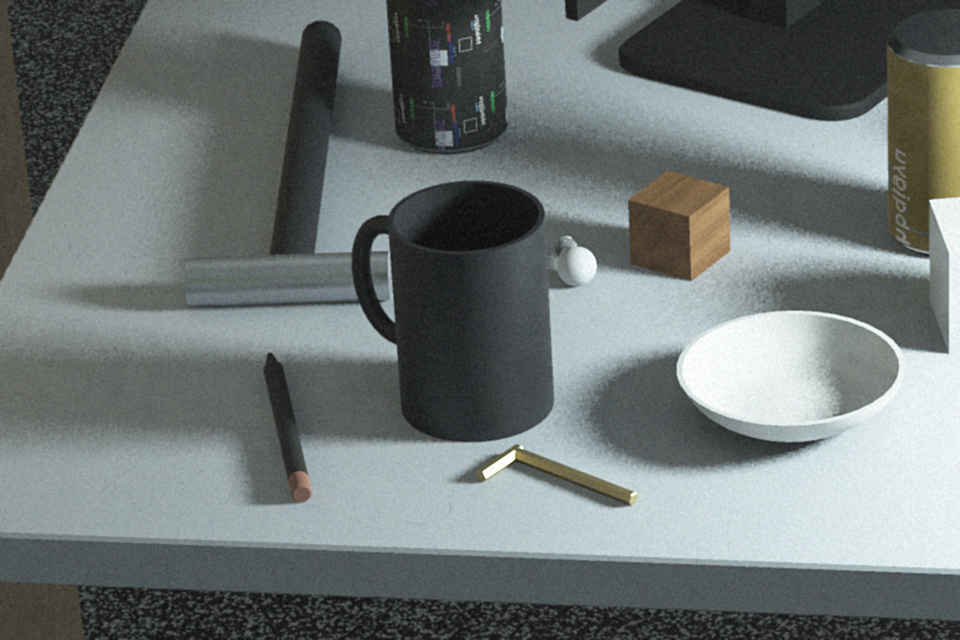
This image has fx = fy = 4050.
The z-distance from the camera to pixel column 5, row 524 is 201 cm.
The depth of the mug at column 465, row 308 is 202 cm.
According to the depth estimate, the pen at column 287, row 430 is 206 cm from the camera.
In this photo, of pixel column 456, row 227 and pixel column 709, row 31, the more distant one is pixel column 709, row 31.
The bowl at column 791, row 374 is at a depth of 209 cm.
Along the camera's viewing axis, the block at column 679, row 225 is 218 cm out.
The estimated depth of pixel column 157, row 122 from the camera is 240 cm.
